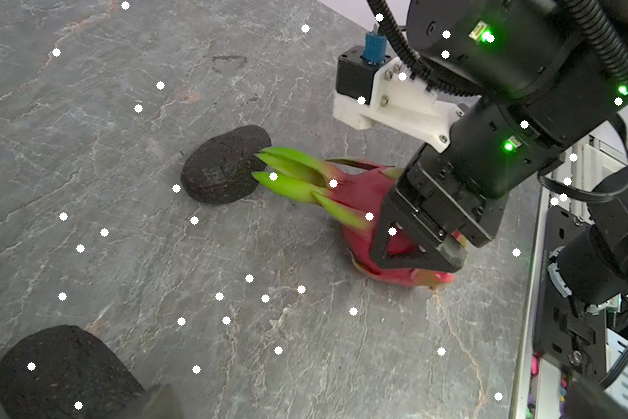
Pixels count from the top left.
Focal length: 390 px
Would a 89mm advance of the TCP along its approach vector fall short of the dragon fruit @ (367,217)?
Yes.
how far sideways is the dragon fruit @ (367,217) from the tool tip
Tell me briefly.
Maybe 6mm to the right.
